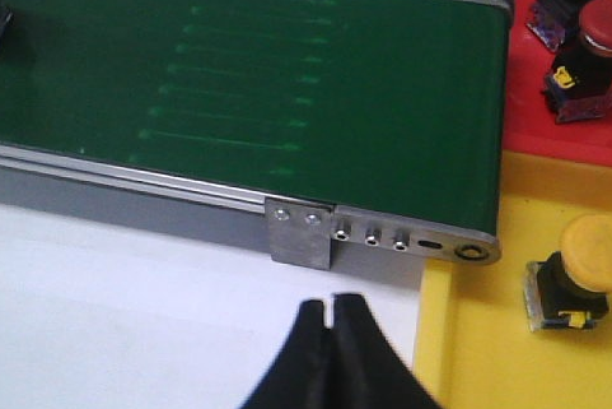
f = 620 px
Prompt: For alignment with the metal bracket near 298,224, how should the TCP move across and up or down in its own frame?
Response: left 0.7 inches / down 2.5 inches

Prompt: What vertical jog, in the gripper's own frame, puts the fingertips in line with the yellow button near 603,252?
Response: down 2.3 inches

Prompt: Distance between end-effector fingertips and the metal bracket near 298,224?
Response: approx. 7.8 inches

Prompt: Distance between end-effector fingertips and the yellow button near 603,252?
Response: approx. 7.8 inches

